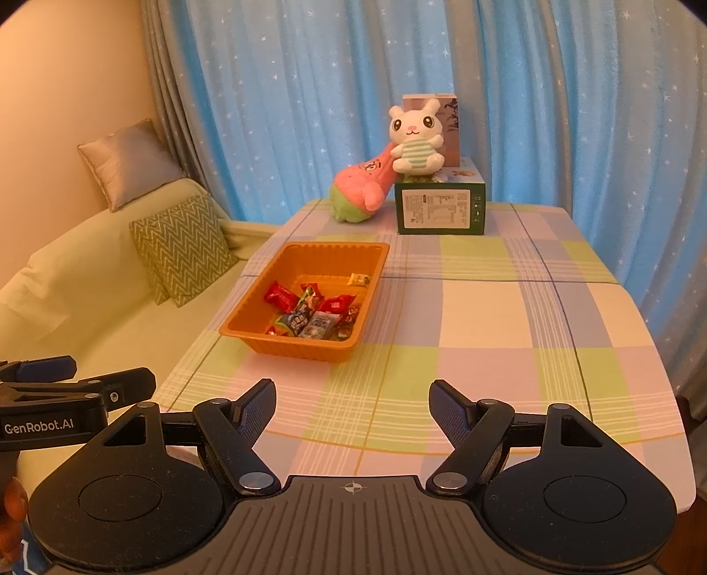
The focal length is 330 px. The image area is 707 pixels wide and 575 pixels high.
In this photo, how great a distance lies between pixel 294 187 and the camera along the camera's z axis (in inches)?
53.26

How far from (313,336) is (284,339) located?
0.225ft

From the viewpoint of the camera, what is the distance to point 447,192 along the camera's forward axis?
2.216ft

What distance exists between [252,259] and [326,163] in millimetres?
599

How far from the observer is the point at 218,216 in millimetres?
1480

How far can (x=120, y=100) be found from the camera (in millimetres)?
1131

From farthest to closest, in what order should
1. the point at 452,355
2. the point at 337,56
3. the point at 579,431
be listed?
the point at 337,56
the point at 452,355
the point at 579,431

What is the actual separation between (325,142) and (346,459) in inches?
42.05

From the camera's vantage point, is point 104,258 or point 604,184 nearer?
point 604,184

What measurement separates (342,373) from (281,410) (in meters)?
0.101

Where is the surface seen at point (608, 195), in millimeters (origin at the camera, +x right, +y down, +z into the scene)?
(793, -344, 755)

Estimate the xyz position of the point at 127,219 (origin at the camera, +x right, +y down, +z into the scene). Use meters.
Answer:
(-0.965, -0.373, 1.143)

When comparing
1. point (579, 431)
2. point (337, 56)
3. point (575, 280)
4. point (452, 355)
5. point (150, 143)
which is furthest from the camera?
point (150, 143)

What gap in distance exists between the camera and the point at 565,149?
695 millimetres

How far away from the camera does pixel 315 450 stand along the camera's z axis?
37.1cm

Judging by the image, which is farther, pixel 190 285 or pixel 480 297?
pixel 190 285

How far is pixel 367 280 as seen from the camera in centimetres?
61.7

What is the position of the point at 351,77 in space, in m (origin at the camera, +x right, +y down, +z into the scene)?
(-0.003, -0.751, 0.901)

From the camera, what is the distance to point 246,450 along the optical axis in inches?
2.68

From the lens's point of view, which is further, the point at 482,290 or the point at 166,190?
the point at 166,190

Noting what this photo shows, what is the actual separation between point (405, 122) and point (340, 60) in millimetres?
459

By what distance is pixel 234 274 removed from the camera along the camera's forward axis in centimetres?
138.5

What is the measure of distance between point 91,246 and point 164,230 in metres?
0.335
